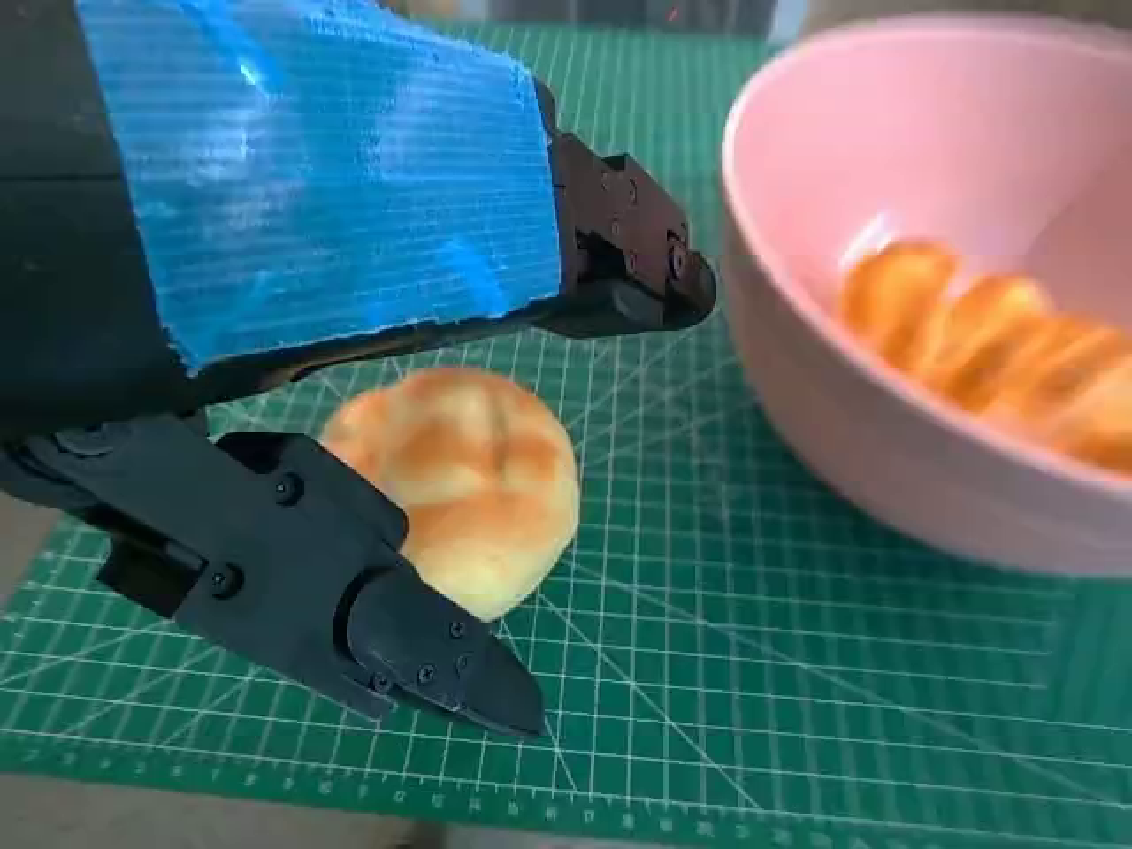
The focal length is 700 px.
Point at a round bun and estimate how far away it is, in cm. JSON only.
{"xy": [464, 483], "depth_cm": 18.0}
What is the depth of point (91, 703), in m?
0.19
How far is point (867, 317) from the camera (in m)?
0.22
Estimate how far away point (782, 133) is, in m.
0.21
